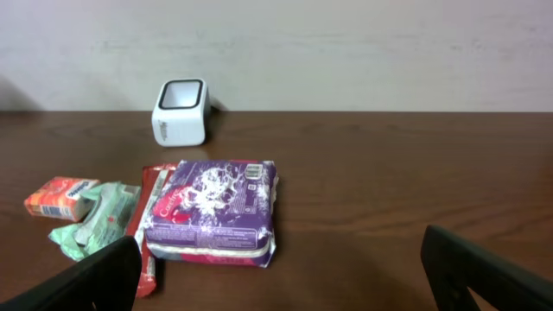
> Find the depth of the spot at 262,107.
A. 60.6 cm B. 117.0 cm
A.
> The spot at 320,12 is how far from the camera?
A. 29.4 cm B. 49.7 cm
B.
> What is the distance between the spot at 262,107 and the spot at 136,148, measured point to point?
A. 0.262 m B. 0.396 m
A.
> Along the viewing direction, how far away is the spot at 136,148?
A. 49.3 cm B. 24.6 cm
A.
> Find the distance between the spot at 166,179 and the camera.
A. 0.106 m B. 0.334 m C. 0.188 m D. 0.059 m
B.
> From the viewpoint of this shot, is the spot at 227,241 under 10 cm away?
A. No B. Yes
A.
